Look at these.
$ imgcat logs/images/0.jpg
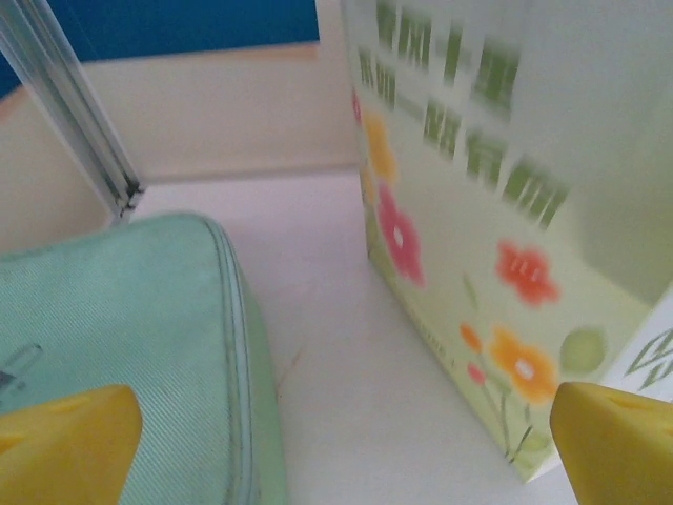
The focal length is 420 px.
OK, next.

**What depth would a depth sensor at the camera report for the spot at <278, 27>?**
0.392 m

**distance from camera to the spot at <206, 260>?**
0.266 m

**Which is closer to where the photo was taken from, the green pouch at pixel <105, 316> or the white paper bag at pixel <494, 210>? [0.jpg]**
The white paper bag

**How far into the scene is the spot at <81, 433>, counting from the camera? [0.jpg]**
0.076 m

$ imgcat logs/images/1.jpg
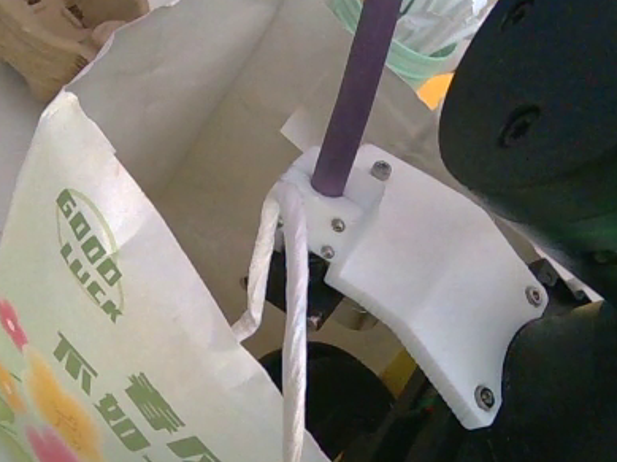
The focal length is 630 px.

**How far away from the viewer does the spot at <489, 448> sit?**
0.154 m

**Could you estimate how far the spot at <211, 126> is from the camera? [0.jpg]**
0.470 m

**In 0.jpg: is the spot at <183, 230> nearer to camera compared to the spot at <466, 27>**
No

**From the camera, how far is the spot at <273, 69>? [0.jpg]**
0.421 m

